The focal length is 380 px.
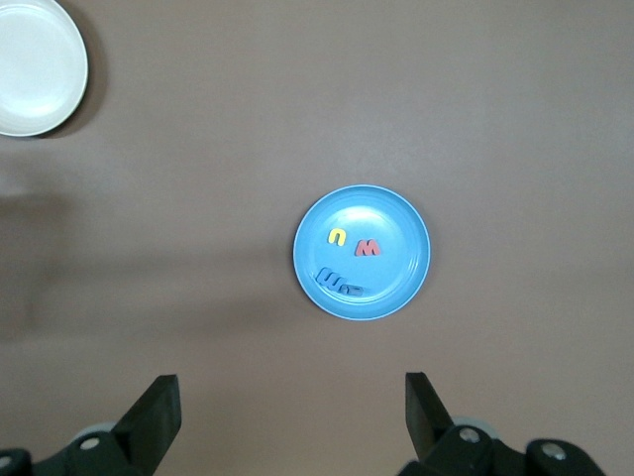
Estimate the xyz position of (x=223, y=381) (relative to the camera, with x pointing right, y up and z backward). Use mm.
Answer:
(-149, -220, -594)

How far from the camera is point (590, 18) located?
540 millimetres

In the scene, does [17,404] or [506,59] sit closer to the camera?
[506,59]

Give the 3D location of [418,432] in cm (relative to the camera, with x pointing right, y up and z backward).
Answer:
(3.4, -6.5, -12.9)

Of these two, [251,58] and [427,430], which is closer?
[427,430]

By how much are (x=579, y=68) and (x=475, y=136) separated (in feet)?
0.573

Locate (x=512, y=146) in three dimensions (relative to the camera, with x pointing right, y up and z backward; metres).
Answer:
(0.284, 0.137, -0.560)

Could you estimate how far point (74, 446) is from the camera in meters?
0.102

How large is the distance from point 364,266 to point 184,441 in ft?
1.310

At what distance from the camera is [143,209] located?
1.847 ft

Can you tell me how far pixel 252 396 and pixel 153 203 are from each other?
331 millimetres

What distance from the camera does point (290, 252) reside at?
573mm

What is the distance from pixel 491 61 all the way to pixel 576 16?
13.2 centimetres

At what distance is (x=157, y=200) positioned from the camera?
0.562 m

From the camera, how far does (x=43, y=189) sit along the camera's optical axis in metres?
0.558

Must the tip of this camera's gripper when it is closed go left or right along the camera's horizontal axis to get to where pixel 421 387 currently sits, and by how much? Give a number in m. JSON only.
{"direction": "right", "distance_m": 0.046}

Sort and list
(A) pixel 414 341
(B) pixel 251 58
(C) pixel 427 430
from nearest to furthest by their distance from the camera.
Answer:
(C) pixel 427 430 → (B) pixel 251 58 → (A) pixel 414 341

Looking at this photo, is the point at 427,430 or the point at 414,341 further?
the point at 414,341

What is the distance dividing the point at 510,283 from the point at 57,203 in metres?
0.689

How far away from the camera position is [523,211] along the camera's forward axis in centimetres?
57.1

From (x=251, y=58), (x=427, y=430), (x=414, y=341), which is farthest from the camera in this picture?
(x=414, y=341)

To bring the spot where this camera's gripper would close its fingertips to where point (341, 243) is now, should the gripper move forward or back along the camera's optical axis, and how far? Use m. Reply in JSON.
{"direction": "forward", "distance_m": 0.404}

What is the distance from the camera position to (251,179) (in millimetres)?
561

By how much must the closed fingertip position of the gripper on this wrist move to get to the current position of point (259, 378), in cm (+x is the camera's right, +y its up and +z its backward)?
(-8.3, -15.6, -43.1)

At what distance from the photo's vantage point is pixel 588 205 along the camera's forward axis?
1.872 feet

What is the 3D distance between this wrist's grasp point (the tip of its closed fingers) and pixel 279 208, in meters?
0.418

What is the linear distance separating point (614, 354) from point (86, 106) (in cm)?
88.3
